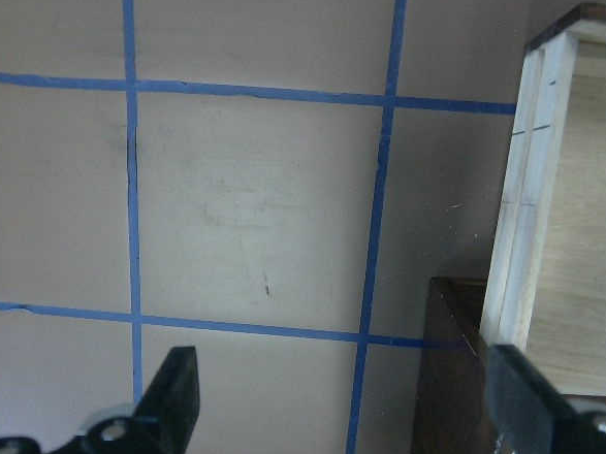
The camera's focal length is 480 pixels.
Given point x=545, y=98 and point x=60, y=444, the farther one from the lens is point x=60, y=444.
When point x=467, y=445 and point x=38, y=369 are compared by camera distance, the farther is point x=38, y=369.
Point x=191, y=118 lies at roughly 17.9 inches from the camera.
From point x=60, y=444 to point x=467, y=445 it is 18.2 inches.
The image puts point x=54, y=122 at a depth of 18.3 inches.
